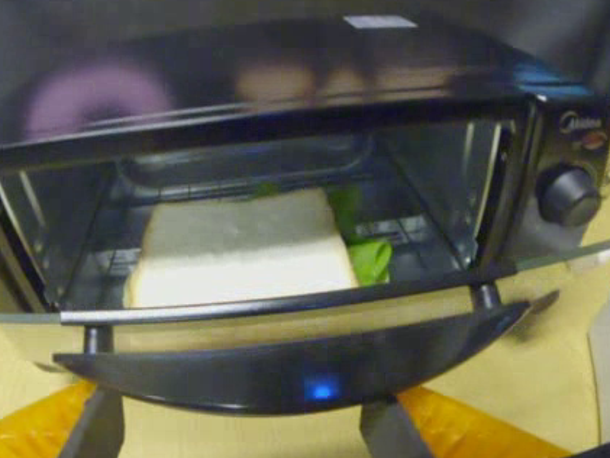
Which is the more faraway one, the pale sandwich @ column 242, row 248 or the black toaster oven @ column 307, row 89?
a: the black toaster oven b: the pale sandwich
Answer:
b: the pale sandwich
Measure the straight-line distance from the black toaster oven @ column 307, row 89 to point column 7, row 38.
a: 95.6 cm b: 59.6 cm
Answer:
b: 59.6 cm
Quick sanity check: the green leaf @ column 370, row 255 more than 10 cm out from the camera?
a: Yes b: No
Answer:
a: Yes
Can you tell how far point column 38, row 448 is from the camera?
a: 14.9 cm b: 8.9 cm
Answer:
b: 8.9 cm
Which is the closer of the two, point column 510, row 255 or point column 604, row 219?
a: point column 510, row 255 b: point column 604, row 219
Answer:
a: point column 510, row 255
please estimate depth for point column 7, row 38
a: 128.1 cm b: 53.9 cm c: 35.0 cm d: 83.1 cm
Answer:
b: 53.9 cm
